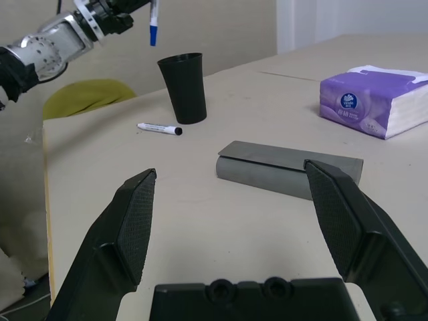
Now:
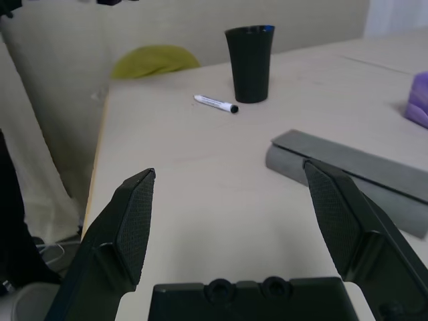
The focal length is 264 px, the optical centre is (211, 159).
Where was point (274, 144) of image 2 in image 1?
[222, 156]
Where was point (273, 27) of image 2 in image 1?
[200, 54]
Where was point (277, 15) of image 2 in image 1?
[200, 40]
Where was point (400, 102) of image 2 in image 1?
[313, 105]
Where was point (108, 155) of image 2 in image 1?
[60, 196]
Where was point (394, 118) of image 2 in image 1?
[313, 118]
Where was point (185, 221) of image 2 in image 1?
[155, 240]
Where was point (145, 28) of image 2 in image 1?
[71, 64]
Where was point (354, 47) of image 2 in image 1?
[270, 62]
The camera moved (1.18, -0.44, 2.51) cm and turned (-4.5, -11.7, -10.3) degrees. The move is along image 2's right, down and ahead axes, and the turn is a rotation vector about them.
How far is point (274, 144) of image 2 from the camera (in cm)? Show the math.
In image 1: (222, 156)
Lens distortion: small
Without the rotation = (222, 156) rotated by (4.5, 11.7, 10.3) degrees = (279, 142)
Shift in x = 279 - 274 = 5 px, too small to triangulate
Depth by eye ≈ 29.6 cm
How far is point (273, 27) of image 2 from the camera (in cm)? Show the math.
In image 1: (200, 54)
Lens distortion: small
Without the rotation = (200, 54) rotated by (4.5, 11.7, 10.3) degrees = (277, 31)
Shift in x = 277 - 273 = 4 px, too small to triangulate
Depth by eye ≈ 42.9 cm
